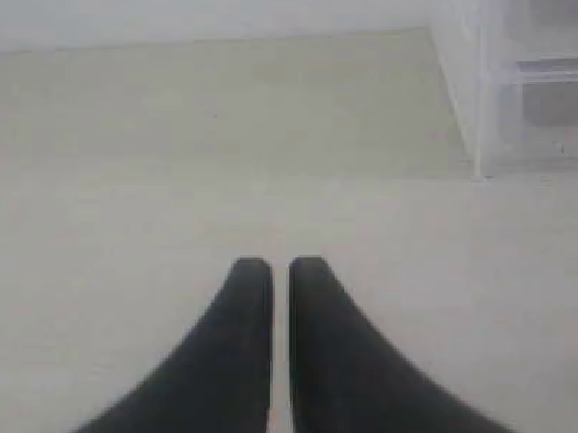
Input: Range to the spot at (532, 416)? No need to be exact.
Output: Approximately 10 in.
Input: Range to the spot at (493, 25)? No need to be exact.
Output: Approximately 13 in.
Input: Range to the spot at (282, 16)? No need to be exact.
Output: Approximately 21 in.
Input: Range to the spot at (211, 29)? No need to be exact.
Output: Approximately 21 in.
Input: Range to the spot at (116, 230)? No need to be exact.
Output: Approximately 14 in.
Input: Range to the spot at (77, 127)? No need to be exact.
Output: Approximately 17 in.
